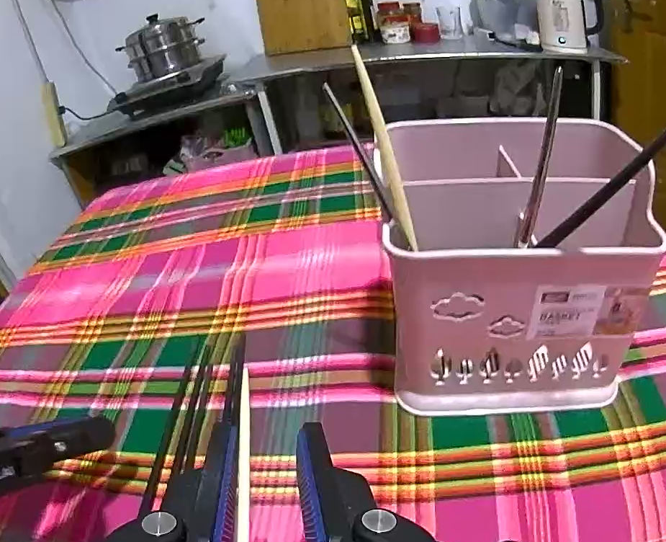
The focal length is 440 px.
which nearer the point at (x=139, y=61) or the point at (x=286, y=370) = point at (x=286, y=370)
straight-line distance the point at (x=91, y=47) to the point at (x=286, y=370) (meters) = 1.80
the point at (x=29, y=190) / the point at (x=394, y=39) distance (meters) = 1.30
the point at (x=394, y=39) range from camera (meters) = 1.34
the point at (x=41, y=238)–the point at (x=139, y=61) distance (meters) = 0.68
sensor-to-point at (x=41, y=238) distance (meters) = 1.24
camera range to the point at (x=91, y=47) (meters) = 1.46
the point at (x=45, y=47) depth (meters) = 1.18
